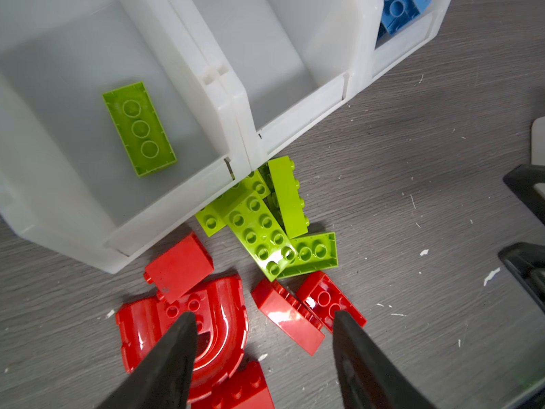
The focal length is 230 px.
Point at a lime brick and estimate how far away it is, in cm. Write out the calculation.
Position in the image: (141, 132)
Edge pixels: (120, 137), (159, 120)
Apparent size = √((159 - 120)² + (137 - 120)²) = 43 px
Real size ≈ 3.2 cm
Depth = focal length × real size / apparent size = 230 × 3.2 / 43 = 17.1 cm
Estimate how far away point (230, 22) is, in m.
0.210
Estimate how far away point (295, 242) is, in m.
0.214
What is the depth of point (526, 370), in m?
0.300
